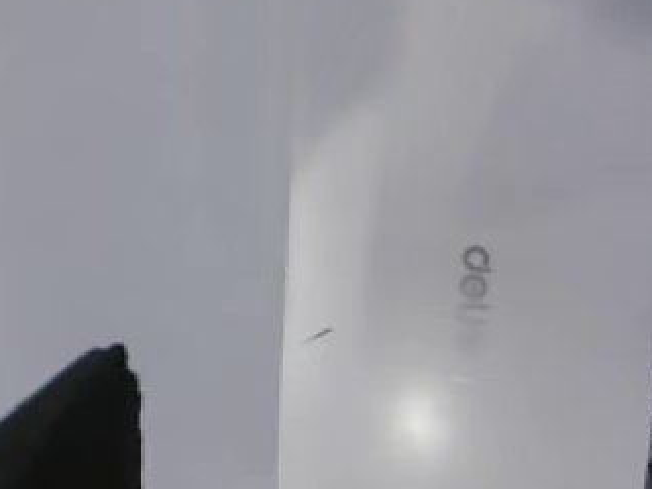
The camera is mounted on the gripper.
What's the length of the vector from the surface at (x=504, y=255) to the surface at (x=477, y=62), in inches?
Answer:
about 1.2 in
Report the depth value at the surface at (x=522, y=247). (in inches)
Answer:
about 6.2 in
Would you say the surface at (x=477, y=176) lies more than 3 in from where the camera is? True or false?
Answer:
true
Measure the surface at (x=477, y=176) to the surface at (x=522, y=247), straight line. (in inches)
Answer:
about 0.5 in
